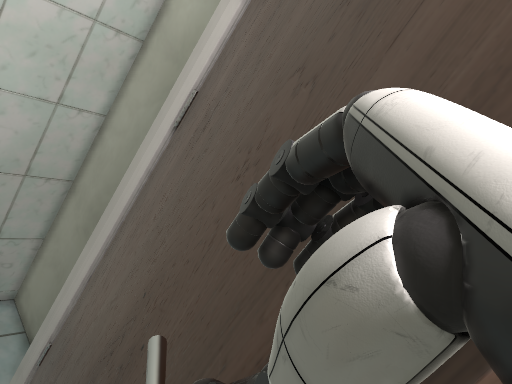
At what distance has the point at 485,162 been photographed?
97 mm

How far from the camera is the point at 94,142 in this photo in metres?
1.32

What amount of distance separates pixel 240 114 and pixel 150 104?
62.6 centimetres

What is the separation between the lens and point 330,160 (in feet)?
0.63

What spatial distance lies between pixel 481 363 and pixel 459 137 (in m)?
0.14

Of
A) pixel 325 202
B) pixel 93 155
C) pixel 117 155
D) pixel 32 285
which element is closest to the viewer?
pixel 325 202

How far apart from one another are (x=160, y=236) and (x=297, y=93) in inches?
13.98

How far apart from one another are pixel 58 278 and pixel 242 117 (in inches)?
41.95

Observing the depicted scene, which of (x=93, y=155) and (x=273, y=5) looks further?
(x=93, y=155)

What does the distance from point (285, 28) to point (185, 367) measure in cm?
44.8

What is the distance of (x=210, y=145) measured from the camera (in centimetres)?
67.5

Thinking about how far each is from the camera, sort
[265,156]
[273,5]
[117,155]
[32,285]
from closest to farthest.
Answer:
1. [265,156]
2. [273,5]
3. [117,155]
4. [32,285]

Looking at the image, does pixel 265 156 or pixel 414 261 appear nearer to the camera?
pixel 414 261

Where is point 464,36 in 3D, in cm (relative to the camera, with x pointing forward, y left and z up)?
(29.0, -14.0, 10.4)

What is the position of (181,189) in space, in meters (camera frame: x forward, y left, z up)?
(0.713, 0.123, 0.004)

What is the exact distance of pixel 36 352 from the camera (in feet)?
3.90

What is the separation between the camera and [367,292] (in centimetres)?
10.0

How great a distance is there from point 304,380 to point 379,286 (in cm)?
3.5

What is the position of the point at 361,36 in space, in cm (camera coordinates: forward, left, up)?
(40.8, -10.0, 14.7)

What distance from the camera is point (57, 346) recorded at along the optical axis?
1090 millimetres

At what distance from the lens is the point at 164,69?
1143 millimetres

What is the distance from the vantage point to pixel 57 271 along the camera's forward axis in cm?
139.3

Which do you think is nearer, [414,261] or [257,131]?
[414,261]
